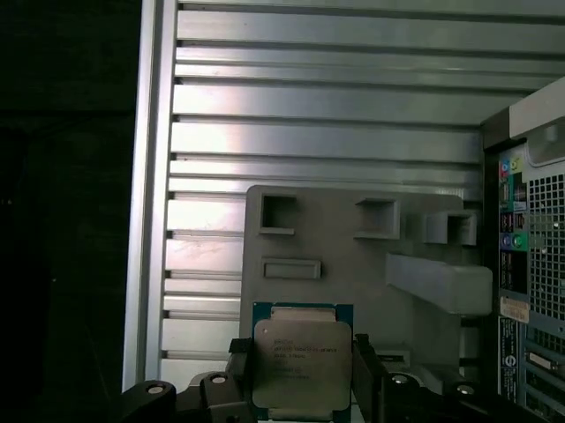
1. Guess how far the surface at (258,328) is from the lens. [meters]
0.152 m
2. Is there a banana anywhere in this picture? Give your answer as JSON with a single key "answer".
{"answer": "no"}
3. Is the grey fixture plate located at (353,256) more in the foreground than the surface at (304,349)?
No
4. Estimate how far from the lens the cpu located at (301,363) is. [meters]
0.150 m
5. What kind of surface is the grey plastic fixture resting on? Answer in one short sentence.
It rests on a silvery metal surface with long parallel grooves.
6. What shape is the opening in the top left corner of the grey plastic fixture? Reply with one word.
Square
